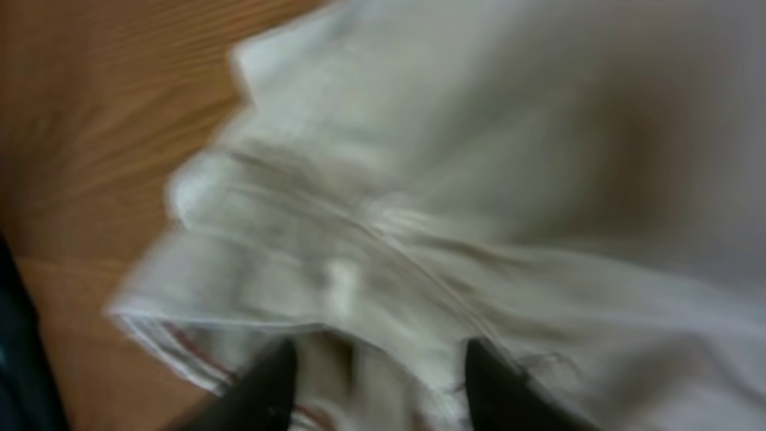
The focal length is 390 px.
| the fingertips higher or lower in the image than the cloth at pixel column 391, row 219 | Lower. |
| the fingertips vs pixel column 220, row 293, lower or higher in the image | Lower. |
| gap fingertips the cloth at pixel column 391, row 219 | 0.11 meters. |
